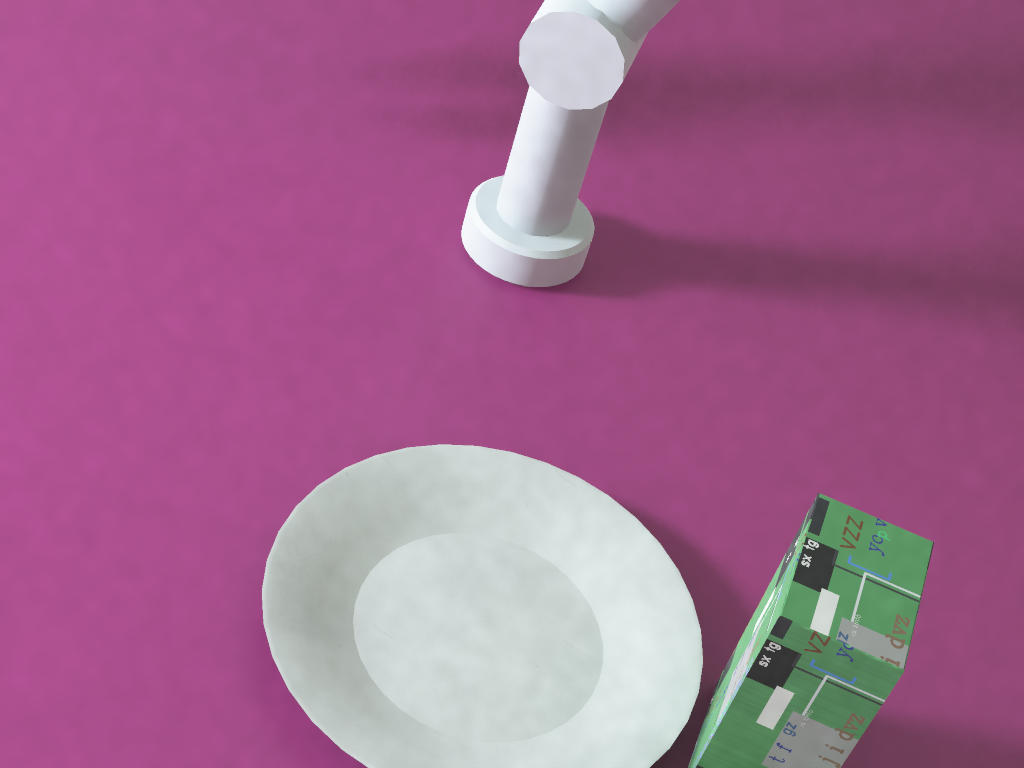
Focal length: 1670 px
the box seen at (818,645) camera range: 31.9 inches.
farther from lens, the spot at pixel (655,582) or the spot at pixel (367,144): The spot at pixel (367,144).
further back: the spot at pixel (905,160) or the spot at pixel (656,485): The spot at pixel (905,160).
